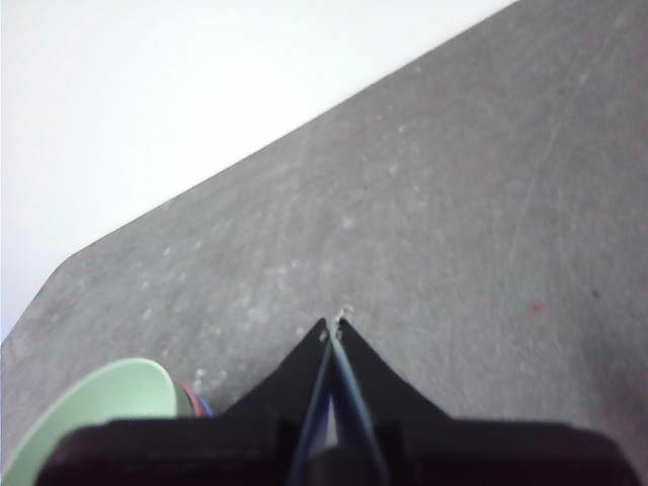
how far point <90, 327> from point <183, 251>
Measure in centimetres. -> 17.9
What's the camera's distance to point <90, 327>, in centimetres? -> 69.2
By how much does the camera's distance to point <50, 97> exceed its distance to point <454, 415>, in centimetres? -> 49.6
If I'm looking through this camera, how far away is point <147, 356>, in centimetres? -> 54.4
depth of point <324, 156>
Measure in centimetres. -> 66.2
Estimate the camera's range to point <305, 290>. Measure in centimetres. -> 46.7
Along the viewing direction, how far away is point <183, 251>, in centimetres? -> 69.9
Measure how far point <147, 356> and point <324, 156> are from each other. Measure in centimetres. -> 35.4
